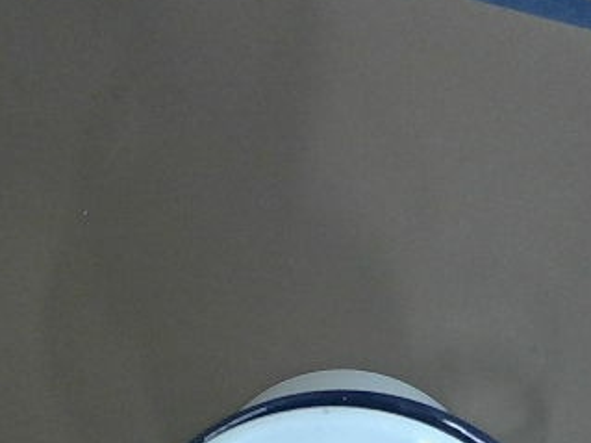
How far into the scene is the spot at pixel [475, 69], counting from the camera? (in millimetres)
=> ~286 mm
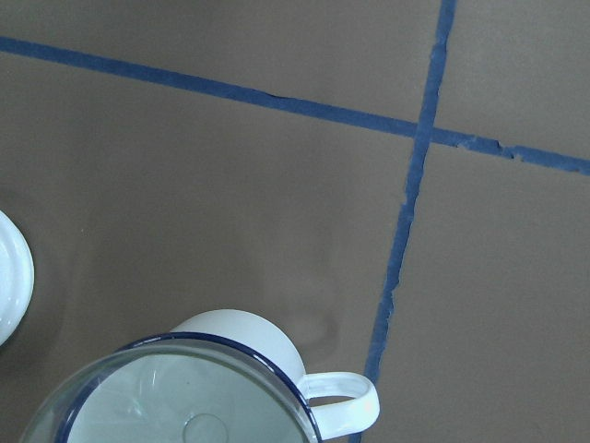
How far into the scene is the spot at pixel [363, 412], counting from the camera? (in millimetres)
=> ~195 mm
